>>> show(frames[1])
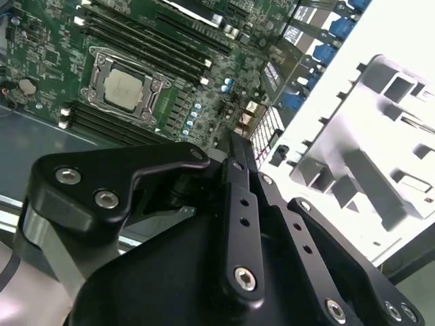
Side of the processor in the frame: left.
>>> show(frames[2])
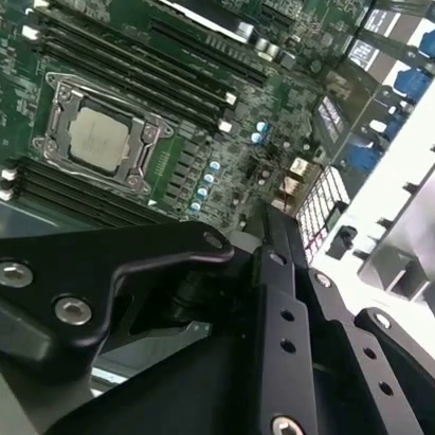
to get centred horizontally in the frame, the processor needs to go right.
